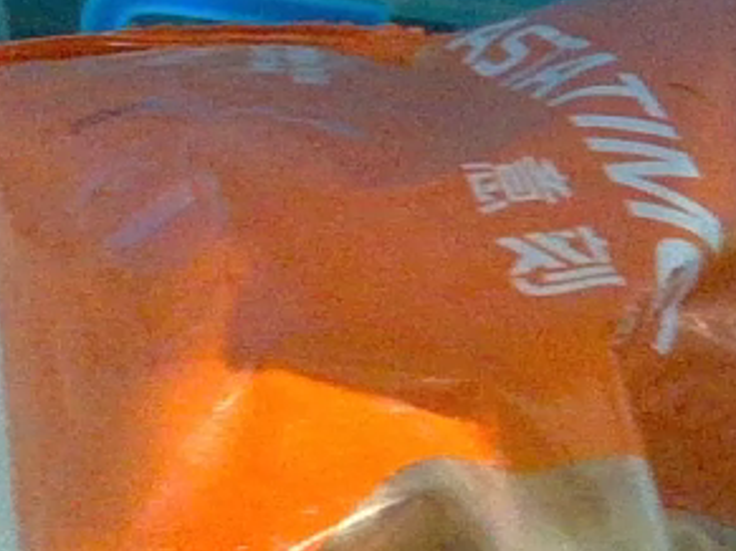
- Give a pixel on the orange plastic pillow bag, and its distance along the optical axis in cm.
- <385, 248>, 14 centimeters
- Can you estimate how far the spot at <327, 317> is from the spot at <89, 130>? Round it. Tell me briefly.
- Estimated: 7 centimeters.
